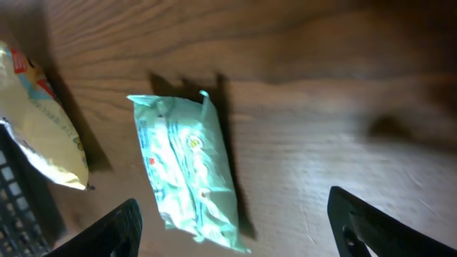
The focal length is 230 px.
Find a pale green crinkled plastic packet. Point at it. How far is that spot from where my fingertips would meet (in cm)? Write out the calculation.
Where the fingertips would meet: at (225, 212), depth ≈ 9.5 cm
Pale green crinkled plastic packet: at (178, 128), depth ≈ 14.5 cm
Ahead = object depth - fingertip depth = 14.5 - 9.5 = 5.0 cm
Right of the fingertips ≈ -2.9 cm
Down from the fingertips ≈ -3.4 cm
Distance = √(ahead² + right² + down²) = √(5.0² + (-2.9)² + (-3.4)²) = 6.7 cm
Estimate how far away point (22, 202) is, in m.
0.490
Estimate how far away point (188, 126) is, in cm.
14.1
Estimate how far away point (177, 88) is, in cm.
17.1
